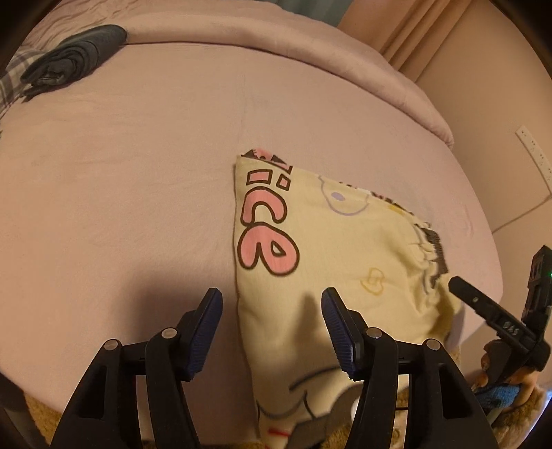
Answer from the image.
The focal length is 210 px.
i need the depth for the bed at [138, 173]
0.144 m.
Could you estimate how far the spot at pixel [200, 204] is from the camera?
0.151 m.
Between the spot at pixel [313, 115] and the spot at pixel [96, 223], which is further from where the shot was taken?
The spot at pixel [313, 115].
